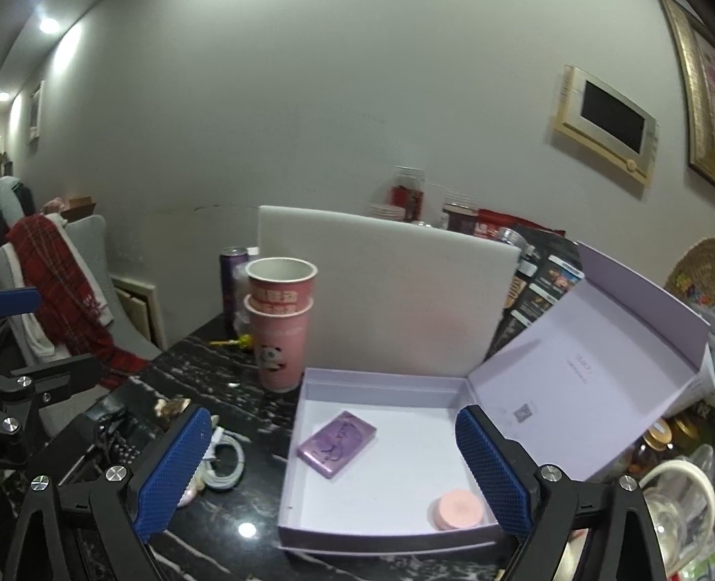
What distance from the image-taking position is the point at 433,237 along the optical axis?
0.35m

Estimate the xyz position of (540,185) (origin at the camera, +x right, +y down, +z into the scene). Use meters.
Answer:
(0.344, -0.201, 0.491)

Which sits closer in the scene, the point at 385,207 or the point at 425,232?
the point at 425,232

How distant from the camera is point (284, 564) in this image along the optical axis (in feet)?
0.64

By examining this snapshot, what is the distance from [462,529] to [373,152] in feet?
1.97

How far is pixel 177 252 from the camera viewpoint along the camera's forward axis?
803mm

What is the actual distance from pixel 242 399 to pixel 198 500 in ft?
0.56

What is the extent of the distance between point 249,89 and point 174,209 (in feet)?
1.31

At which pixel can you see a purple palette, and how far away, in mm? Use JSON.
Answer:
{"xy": [338, 441], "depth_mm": 329}

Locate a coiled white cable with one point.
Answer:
(224, 464)

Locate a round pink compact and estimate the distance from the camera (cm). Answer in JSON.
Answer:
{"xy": [457, 510], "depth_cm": 24.6}

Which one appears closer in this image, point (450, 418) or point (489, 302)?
point (489, 302)

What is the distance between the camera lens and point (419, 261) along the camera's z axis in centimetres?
36.4

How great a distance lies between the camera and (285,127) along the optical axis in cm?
60.0

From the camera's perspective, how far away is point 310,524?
24.0 cm

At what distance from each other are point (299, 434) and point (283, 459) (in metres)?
0.04

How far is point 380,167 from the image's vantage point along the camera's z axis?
574 millimetres

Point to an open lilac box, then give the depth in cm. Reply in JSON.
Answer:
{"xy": [391, 482], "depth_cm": 29.9}

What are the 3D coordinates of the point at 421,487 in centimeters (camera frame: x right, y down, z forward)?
(7.6, 21.7, 29.4)

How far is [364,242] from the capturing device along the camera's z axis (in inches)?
14.85

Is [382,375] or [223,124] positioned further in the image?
[223,124]
